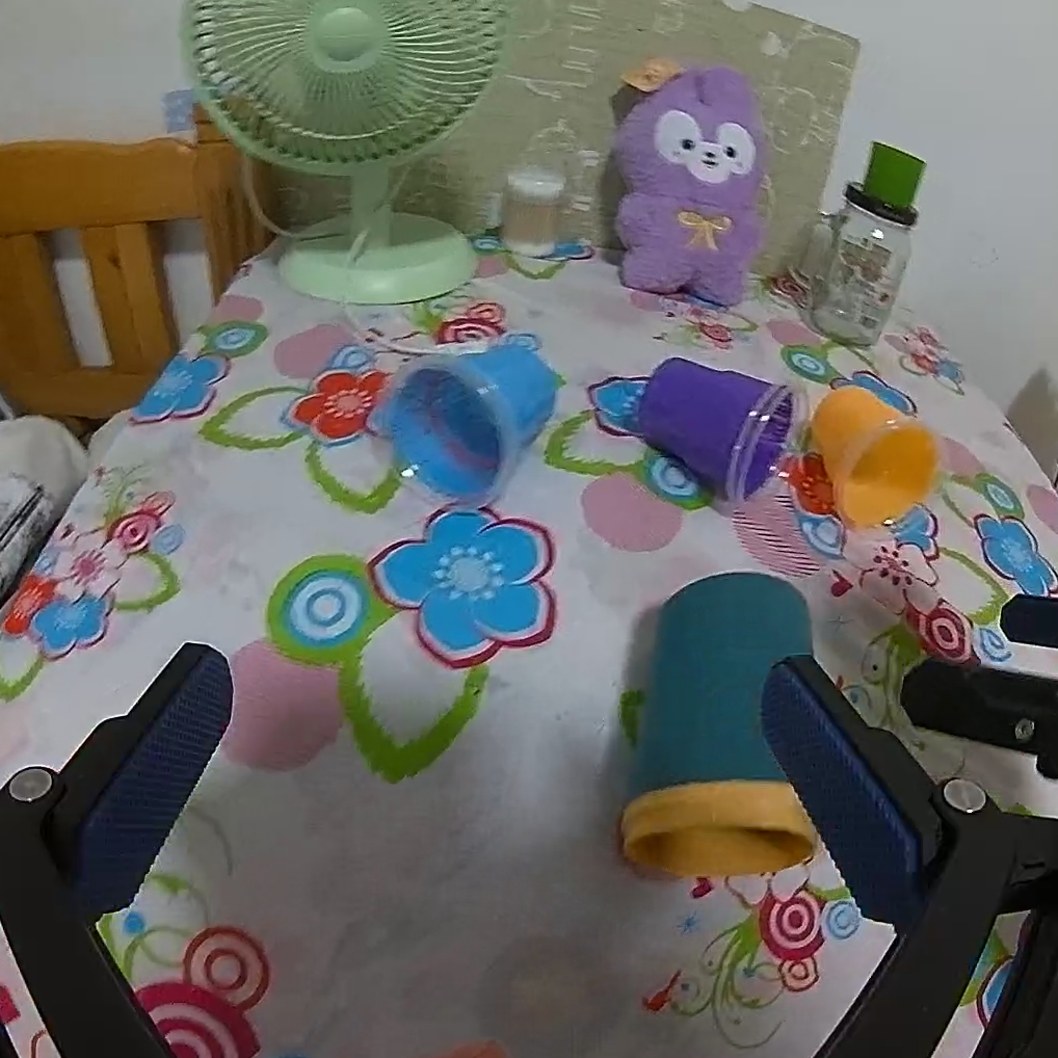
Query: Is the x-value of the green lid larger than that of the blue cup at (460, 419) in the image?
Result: yes
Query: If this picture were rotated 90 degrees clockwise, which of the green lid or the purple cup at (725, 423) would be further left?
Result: the purple cup
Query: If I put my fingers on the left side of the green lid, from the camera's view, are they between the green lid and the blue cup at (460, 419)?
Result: yes
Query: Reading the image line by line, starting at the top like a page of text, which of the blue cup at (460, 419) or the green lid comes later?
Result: the blue cup
